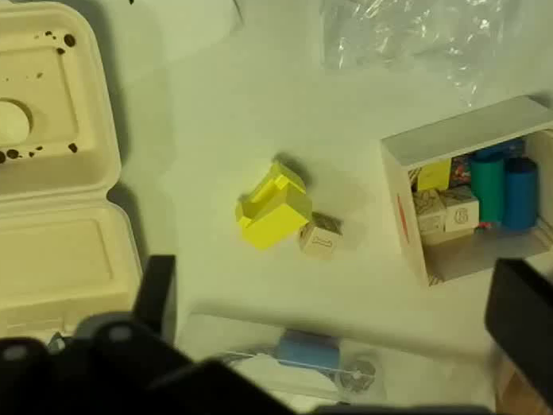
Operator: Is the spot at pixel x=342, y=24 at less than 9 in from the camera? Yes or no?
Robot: no
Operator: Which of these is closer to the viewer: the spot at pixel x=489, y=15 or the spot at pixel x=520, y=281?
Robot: spot at pixel x=520, y=281
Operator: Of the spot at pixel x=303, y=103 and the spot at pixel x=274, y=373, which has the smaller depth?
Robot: spot at pixel x=303, y=103
